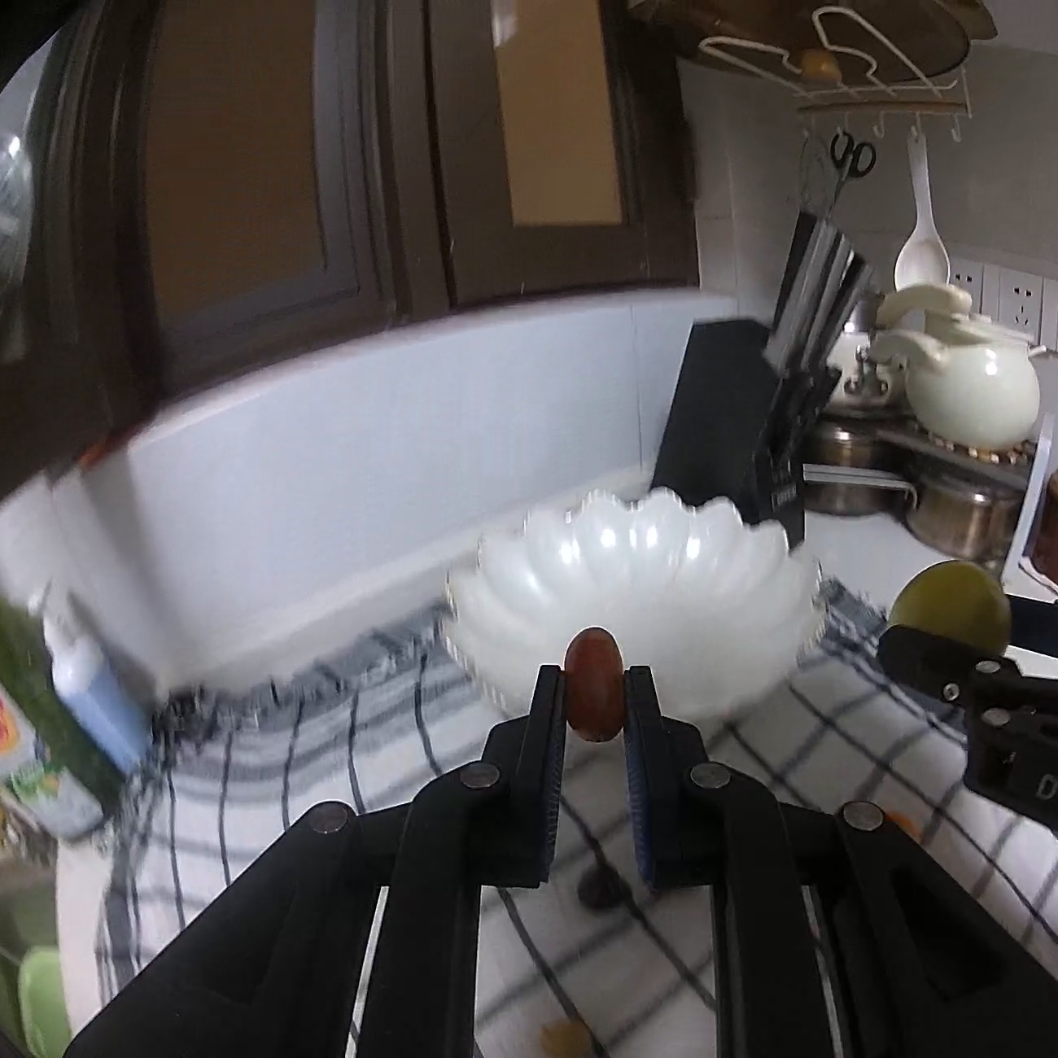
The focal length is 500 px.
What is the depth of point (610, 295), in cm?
52.7
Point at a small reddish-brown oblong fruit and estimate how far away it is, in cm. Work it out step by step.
Position in the image: (592, 666)
Opposite edges: (593, 627), (595, 740)
Span in pixels = sqrt((595 - 593)**2 + (740 - 627)**2) = 113 px
True span ~ 2.9 cm
Distance = focal length * true span / span in pixels = 500 * 2.9 / 113 = 12.8 cm
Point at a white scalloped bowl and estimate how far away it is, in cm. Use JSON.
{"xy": [701, 596], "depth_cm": 43.2}
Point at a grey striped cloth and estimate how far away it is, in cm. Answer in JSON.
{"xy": [361, 729], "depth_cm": 34.0}
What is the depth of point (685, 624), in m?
0.41
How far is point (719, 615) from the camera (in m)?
0.41
